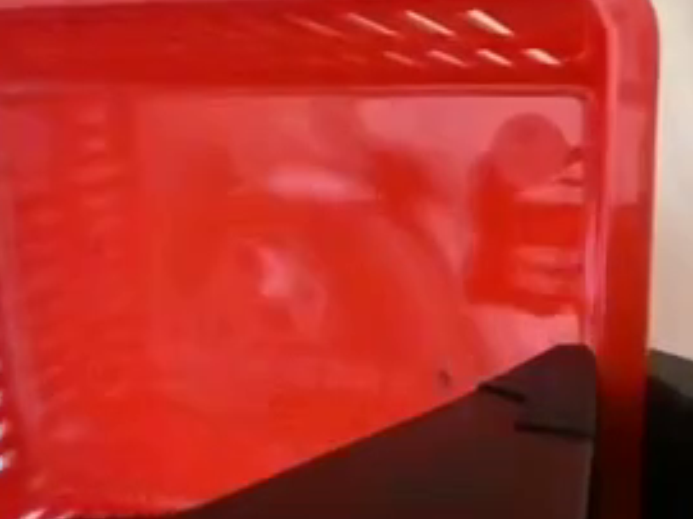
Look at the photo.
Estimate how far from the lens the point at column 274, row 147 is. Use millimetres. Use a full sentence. The estimated depth of the point at column 274, row 147 from the camera is 230 millimetres.
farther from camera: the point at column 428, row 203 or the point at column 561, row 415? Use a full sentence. Depth comparison of the point at column 428, row 203 and the point at column 561, row 415: the farther is the point at column 428, row 203.
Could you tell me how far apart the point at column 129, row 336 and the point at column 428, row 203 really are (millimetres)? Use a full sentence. The distance separating the point at column 129, row 336 and the point at column 428, row 203 is roughly 97 millimetres.
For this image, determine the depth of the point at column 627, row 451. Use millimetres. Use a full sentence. The point at column 627, row 451 sits 81 millimetres from the camera.
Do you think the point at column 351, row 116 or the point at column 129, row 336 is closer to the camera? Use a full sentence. In the depth comparison of the point at column 351, row 116 and the point at column 129, row 336, the closer one is the point at column 351, row 116.
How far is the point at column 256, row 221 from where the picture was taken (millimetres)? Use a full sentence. The camera depth at the point at column 256, row 221 is 235 millimetres.
